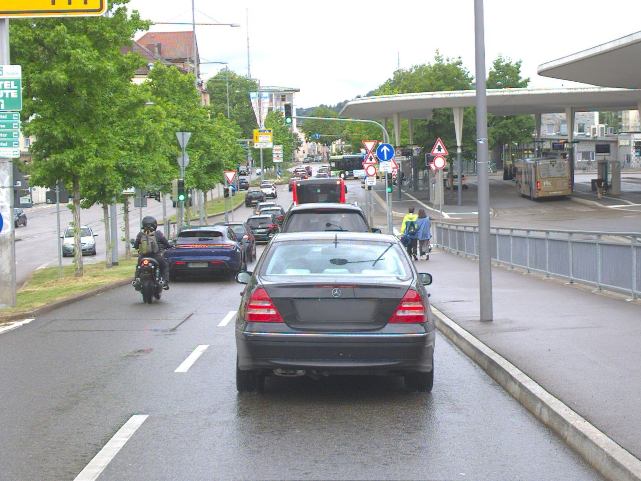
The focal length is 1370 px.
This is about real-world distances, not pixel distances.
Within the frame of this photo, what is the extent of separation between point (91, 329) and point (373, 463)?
1074 centimetres

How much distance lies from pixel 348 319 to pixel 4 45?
23.9m

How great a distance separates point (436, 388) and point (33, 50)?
922 inches

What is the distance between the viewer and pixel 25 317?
20913 mm

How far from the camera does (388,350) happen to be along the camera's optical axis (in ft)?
35.2

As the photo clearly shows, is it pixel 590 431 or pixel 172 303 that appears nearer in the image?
pixel 590 431

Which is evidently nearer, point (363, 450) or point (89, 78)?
point (363, 450)

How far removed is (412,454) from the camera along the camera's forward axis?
891cm

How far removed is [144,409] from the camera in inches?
436

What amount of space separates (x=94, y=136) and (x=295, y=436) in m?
24.3

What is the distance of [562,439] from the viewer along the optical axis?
954cm

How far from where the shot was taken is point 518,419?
10.6m

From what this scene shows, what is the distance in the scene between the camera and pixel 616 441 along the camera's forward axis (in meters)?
8.44

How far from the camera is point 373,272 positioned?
38.2 ft

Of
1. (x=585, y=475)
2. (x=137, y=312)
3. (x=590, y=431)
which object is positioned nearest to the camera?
(x=585, y=475)

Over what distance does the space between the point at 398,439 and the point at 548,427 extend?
1246mm

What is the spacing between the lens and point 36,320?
20.7 m

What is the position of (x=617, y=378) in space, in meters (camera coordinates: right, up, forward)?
(2.43, -1.12, 11.20)

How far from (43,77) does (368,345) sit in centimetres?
2316

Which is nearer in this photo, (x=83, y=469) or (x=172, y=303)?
(x=83, y=469)

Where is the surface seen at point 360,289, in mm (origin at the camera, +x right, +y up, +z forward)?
(314, -383, 10858)

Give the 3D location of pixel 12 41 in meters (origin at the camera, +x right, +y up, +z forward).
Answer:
(-7.15, 4.58, 31.93)

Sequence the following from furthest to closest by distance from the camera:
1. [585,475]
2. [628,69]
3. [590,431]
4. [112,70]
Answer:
1. [628,69]
2. [112,70]
3. [590,431]
4. [585,475]
